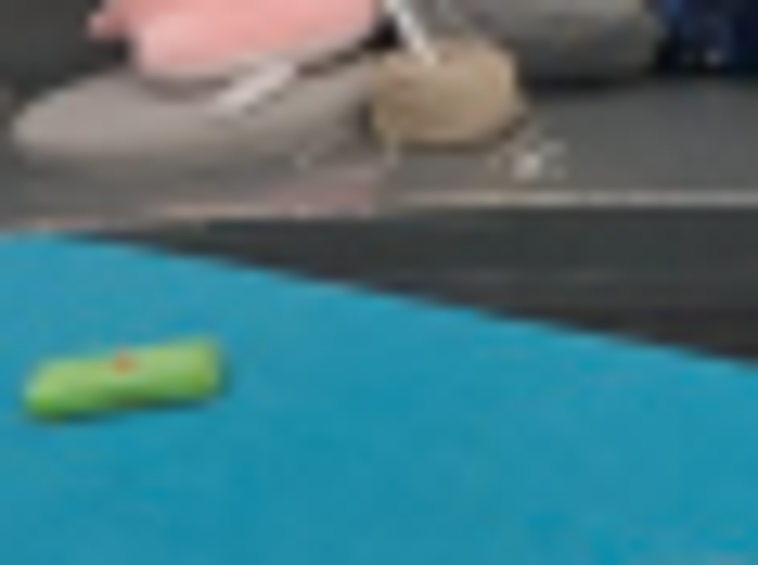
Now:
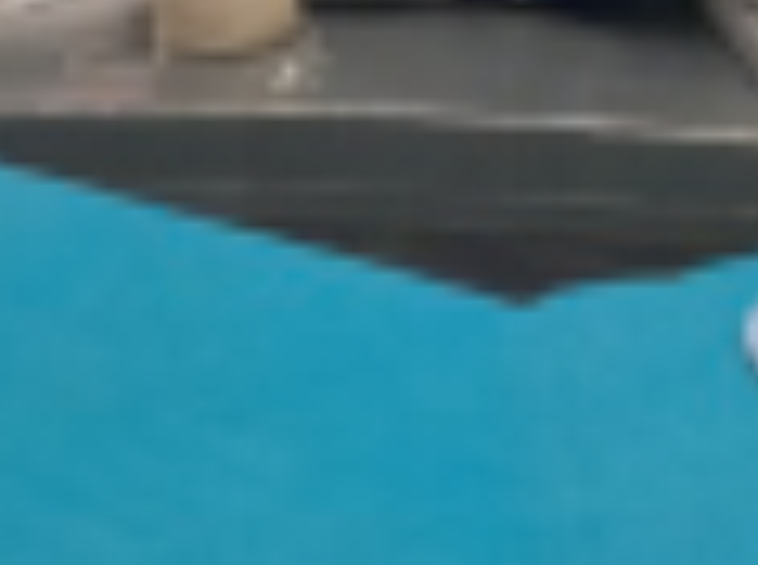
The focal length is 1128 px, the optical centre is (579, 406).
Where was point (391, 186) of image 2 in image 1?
[652, 268]
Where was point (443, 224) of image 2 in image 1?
[702, 301]
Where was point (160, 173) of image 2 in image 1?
[424, 270]
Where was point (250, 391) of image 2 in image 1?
[648, 491]
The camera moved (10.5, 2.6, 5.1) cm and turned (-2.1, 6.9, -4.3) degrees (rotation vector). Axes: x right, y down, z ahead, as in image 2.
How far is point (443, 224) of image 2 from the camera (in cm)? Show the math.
In image 1: (702, 301)
Lens distortion: small
With the camera's turn undone = (702, 301) rotated by (2.1, -6.9, 4.3) degrees = (575, 264)
Disparity in x = 575 - 443 = 132 px
Pixels from centre = 575 - 579 = -4 px
Depth = (focal length * move right - pixels from centre * move ahead) / disparity = (1128 * 10.5 - (-4) * 5.1) / 132 = (11844 - (-20.4)) / 132 = 11864.4 / 132 = 89.9 cm
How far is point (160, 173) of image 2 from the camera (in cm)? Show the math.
In image 1: (424, 270)
Lens distortion: too large to triangulate
Depth ~ 83.1 cm
